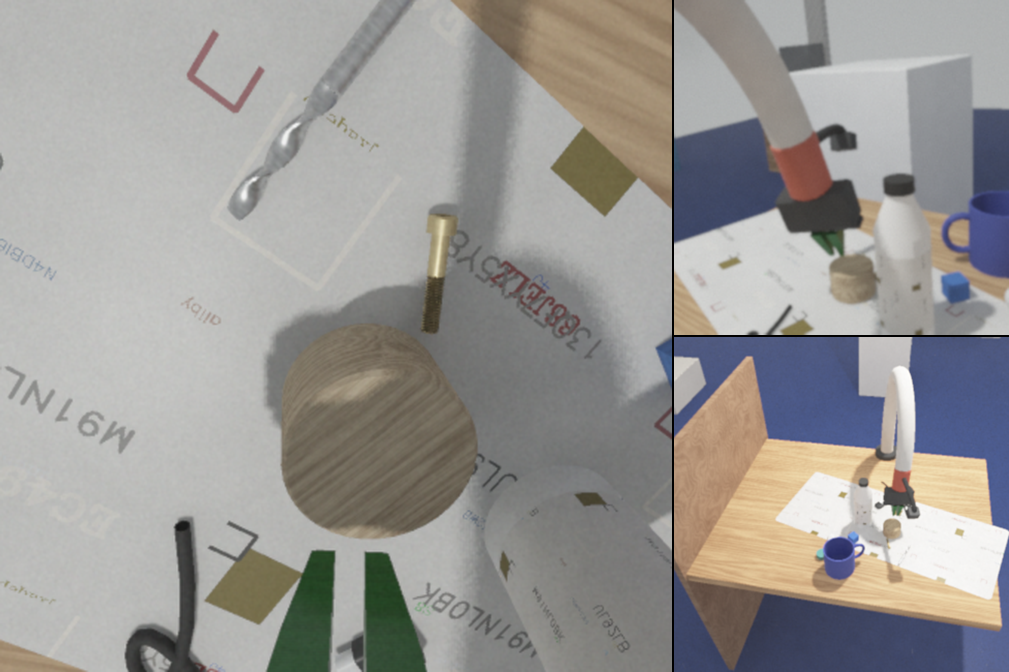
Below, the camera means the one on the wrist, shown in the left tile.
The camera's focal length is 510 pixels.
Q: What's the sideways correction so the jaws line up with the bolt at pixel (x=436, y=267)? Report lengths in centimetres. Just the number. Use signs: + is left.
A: -2.5
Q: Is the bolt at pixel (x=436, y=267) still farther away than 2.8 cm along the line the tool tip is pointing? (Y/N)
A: Y
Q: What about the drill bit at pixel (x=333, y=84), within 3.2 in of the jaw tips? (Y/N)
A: N
